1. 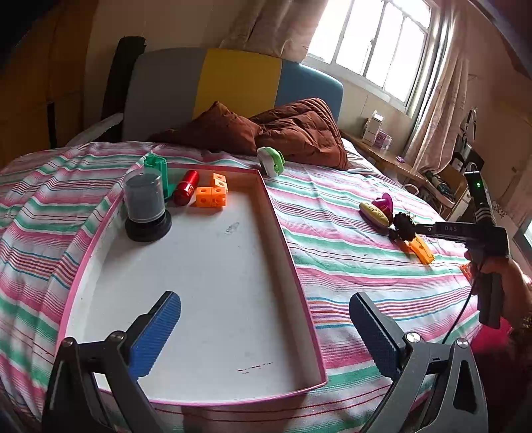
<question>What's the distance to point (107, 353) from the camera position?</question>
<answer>roughly 5.1cm</answer>
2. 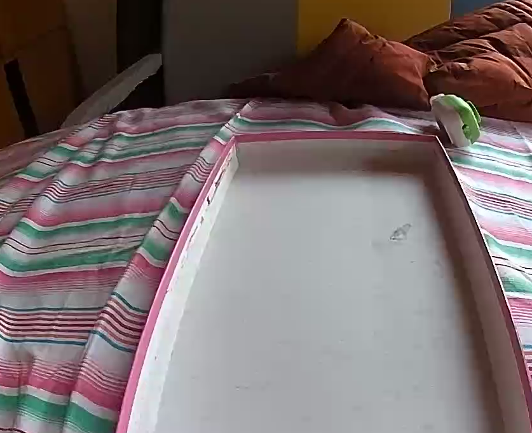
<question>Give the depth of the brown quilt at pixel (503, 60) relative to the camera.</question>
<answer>roughly 46.7cm</answer>
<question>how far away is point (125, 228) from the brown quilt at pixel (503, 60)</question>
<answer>roughly 52.9cm</answer>
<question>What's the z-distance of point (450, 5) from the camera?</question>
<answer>roughly 83.0cm</answer>
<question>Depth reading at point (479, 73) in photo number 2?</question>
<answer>roughly 44.1cm</answer>
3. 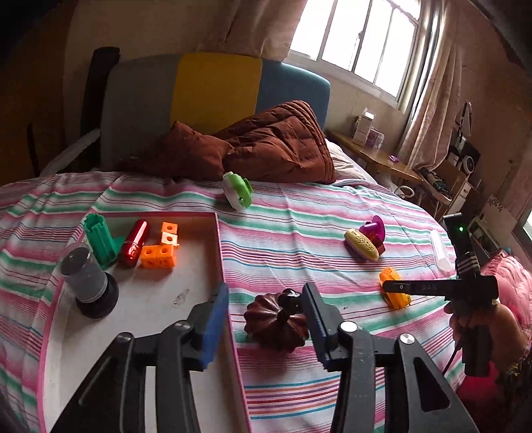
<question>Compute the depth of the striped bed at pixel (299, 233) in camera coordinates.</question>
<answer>roughly 33.3cm</answer>
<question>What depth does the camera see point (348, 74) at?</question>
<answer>roughly 100.7cm</answer>
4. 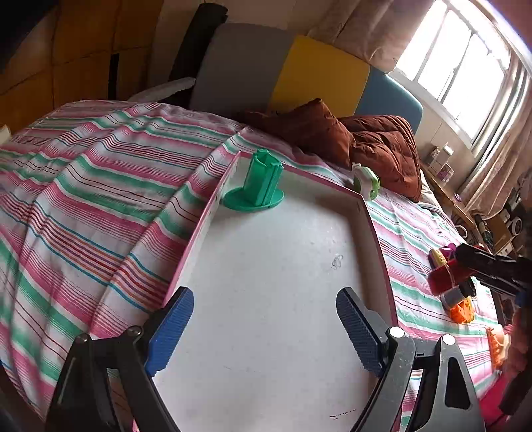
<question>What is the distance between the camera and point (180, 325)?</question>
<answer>roughly 9.0cm</answer>
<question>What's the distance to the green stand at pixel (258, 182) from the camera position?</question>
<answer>roughly 20.6cm</answer>
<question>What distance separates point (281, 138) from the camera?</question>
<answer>roughly 39.2cm</answer>
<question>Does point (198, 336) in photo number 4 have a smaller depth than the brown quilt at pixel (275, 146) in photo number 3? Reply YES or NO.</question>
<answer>YES</answer>
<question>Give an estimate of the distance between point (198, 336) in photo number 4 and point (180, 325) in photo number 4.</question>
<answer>roughly 4.7cm</answer>
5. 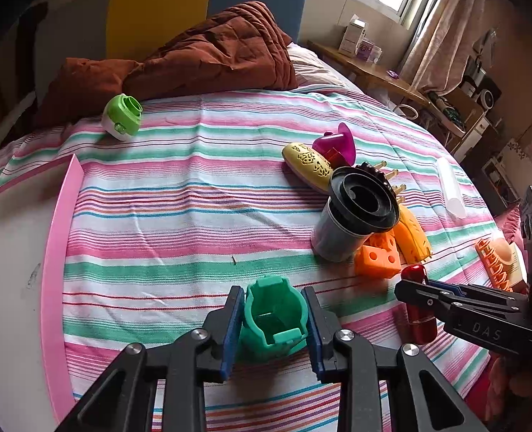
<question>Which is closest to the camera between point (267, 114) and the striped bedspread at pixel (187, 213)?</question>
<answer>the striped bedspread at pixel (187, 213)</answer>
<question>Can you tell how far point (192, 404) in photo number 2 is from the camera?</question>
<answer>roughly 18.6cm</answer>
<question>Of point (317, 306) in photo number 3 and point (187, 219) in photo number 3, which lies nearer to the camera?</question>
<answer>point (317, 306) in photo number 3</answer>
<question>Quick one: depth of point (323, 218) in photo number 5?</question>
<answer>roughly 16.7cm</answer>
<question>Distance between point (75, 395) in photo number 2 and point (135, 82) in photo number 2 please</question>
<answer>roughly 89.0cm</answer>
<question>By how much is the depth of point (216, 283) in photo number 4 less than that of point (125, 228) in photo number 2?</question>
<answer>17.5cm</answer>
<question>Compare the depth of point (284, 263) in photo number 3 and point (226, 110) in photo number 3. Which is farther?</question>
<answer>point (226, 110) in photo number 3</answer>
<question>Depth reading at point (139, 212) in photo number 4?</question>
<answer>roughly 18.5cm</answer>
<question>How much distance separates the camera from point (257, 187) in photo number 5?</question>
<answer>roughly 21.6cm</answer>
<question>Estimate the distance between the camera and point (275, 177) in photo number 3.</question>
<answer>roughly 43.7cm</answer>
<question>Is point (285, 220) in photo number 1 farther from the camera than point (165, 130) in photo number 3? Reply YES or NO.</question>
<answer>NO</answer>
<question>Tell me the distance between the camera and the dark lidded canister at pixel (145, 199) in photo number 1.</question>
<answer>roughly 17.3cm</answer>
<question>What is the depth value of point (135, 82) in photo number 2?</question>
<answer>roughly 92.9cm</answer>
